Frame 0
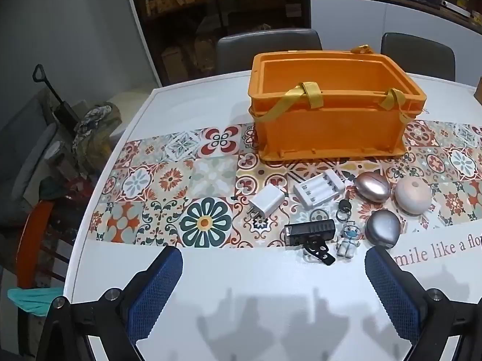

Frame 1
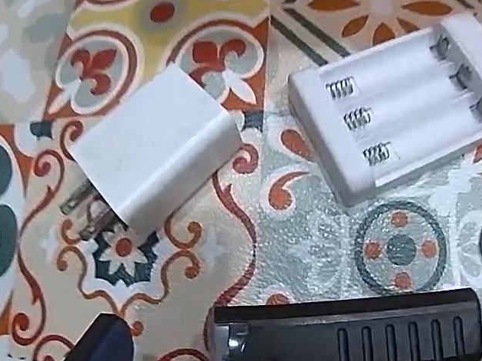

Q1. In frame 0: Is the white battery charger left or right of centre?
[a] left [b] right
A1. [b] right

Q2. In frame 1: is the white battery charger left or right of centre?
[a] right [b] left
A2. [a] right

